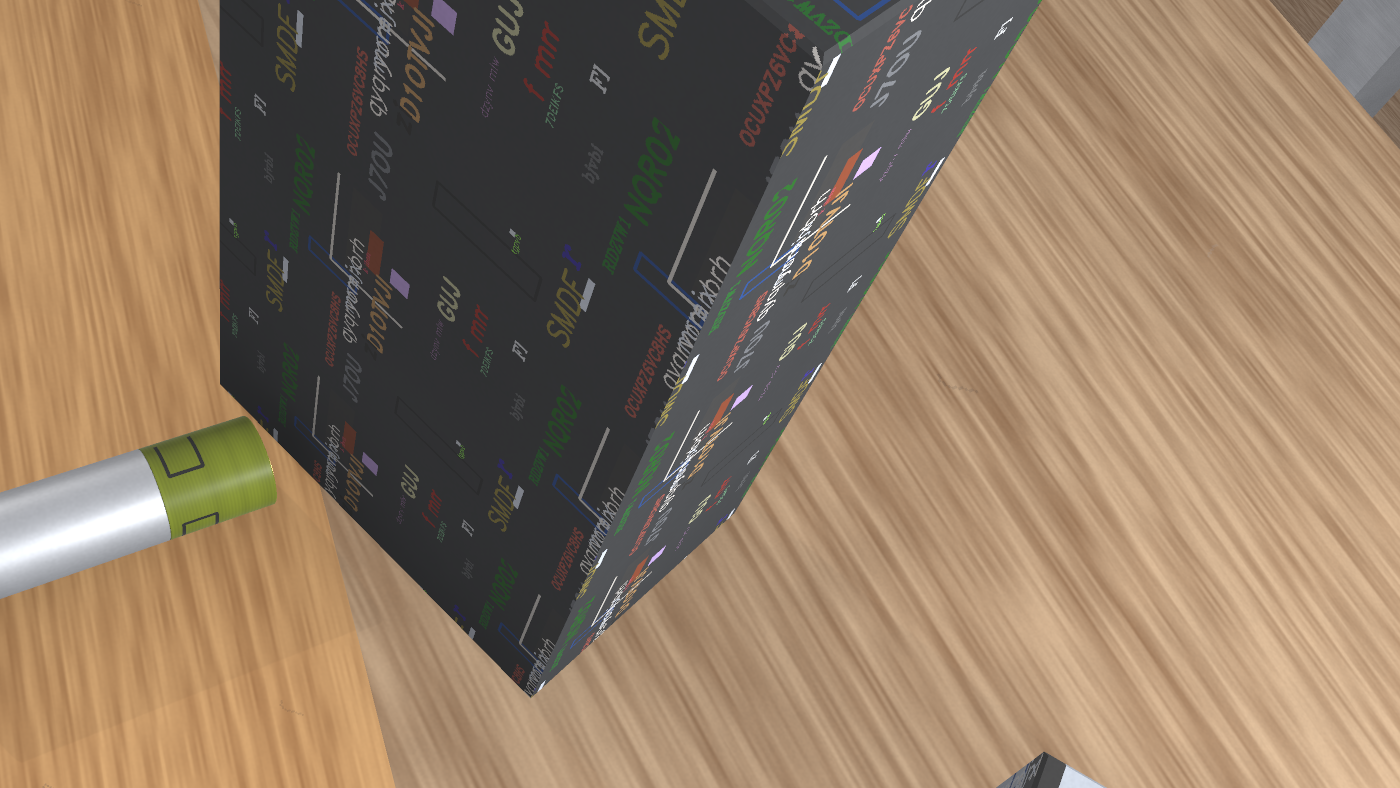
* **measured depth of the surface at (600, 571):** 25.5 centimeters.
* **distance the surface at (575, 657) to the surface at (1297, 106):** 29.2 centimeters.
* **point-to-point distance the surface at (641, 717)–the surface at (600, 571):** 5.6 centimeters.
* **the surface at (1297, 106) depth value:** 45.6 centimeters.
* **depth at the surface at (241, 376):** 30.2 centimeters.
